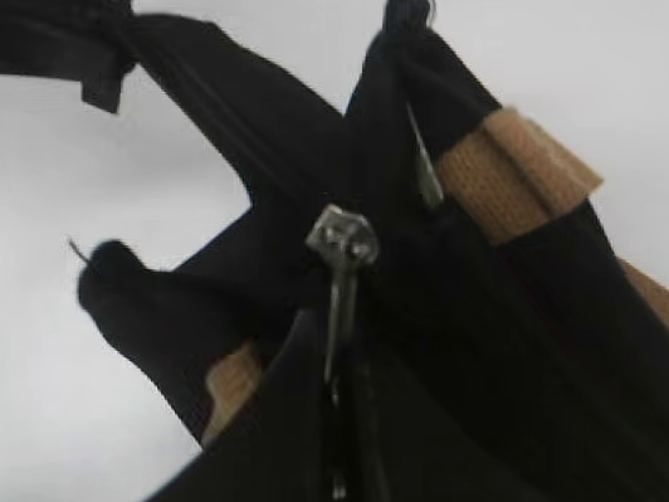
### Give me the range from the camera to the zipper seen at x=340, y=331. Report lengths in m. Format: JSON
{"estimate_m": 0.11}

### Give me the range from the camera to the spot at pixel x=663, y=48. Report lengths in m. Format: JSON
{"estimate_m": 0.36}

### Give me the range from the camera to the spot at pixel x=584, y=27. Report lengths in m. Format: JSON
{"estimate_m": 0.36}

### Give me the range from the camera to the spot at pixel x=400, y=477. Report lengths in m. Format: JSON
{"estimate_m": 0.07}

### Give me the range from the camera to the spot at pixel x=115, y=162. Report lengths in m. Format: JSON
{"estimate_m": 0.33}

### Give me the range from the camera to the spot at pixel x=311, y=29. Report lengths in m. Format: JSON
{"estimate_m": 0.35}

